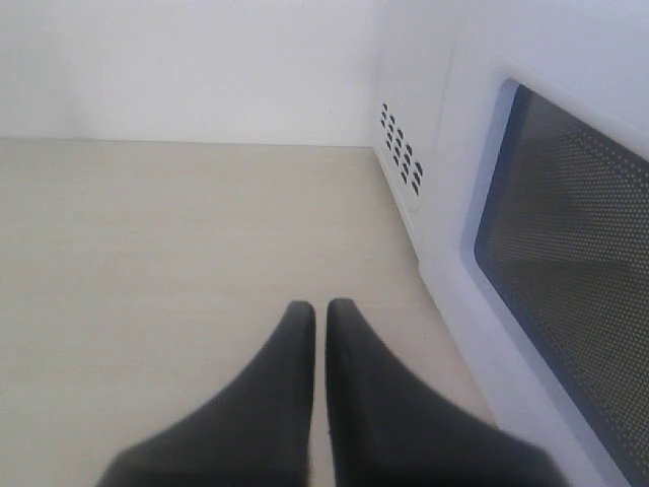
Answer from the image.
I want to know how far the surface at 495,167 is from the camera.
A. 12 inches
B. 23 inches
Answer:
A.
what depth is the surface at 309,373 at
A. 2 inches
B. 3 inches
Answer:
B.
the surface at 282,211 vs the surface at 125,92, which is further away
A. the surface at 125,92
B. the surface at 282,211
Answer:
A.
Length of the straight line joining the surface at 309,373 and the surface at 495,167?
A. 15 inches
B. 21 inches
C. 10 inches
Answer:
C.
